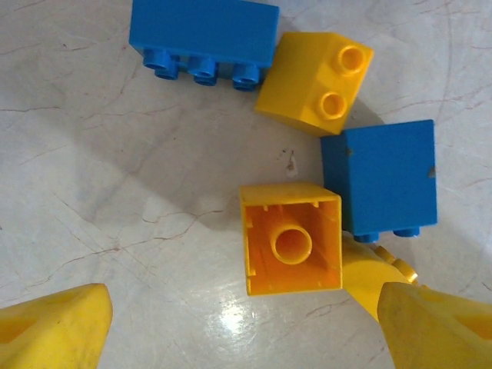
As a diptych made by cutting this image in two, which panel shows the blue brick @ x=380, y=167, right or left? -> Right
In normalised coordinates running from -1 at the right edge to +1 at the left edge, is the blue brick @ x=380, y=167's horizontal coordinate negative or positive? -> Negative
